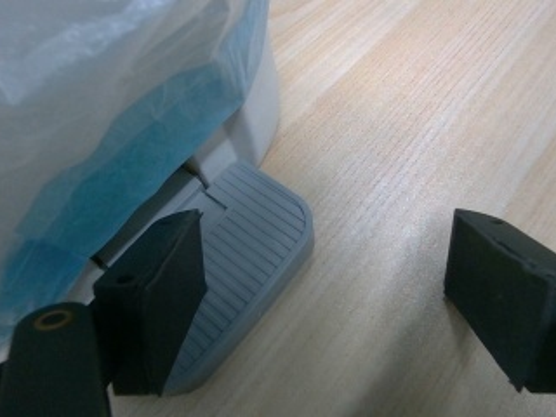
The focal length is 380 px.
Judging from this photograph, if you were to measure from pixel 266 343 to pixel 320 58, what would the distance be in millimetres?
128

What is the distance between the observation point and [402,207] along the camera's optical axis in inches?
4.88

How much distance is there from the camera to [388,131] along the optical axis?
0.142 meters

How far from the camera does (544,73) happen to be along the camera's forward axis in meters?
0.145

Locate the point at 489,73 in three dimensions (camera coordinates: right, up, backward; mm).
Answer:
(87, 55, -150)

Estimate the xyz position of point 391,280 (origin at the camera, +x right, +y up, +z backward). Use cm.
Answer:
(3.4, -2.2, -11.1)

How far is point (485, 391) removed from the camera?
92mm

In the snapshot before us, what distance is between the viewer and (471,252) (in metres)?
0.081

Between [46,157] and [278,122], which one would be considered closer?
[46,157]

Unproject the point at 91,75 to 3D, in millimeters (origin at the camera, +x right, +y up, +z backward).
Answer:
(-25, 18, -52)

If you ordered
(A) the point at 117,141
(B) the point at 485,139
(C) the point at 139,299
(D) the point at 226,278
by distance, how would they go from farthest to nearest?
(B) the point at 485,139 > (D) the point at 226,278 > (A) the point at 117,141 > (C) the point at 139,299

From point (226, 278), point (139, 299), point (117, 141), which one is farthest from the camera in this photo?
point (226, 278)

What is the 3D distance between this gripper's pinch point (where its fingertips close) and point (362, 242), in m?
0.014

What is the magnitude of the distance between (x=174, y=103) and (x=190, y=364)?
0.065m

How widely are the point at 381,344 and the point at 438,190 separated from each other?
5.6 cm

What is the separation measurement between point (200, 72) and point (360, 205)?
0.068 meters

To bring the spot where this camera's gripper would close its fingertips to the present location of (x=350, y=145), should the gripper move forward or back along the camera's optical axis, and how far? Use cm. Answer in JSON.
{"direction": "forward", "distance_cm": 2.9}

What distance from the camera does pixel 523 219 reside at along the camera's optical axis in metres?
0.114

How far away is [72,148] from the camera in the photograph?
7.0cm

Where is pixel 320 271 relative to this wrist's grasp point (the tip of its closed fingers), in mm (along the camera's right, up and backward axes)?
(-2, -12, -4)

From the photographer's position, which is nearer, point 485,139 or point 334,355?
point 334,355

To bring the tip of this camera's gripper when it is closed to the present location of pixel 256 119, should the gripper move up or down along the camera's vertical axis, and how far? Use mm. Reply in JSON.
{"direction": "up", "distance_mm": 38}

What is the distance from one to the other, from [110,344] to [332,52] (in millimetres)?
154

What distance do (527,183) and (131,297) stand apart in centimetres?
12.3

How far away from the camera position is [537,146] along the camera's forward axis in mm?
127

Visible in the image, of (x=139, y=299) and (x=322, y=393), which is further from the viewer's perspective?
(x=322, y=393)

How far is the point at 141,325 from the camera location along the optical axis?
6.5 cm
